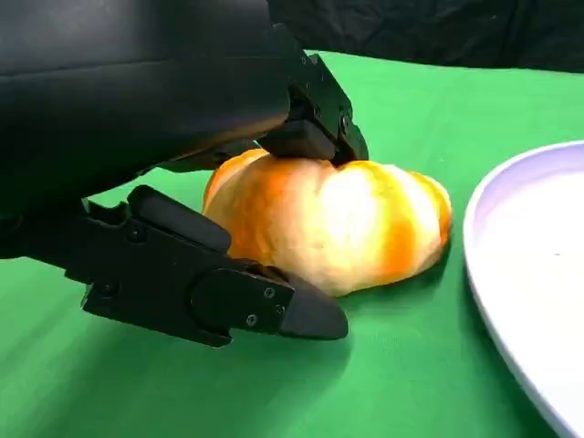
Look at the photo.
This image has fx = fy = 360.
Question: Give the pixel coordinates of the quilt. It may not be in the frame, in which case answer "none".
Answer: none

Question: Where along the depth axis is point 218,30, counting from the camera?
Answer: 7.2 cm

Question: Point to the bread, then give the depth in centimetres. It may not be in the frame, in which case answer "none".
Answer: 338,224, 11.8 cm

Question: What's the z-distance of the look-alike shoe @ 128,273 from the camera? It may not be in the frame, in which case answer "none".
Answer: none

Question: What's the depth of point 349,279 in this frame?
Answer: 12.2 cm

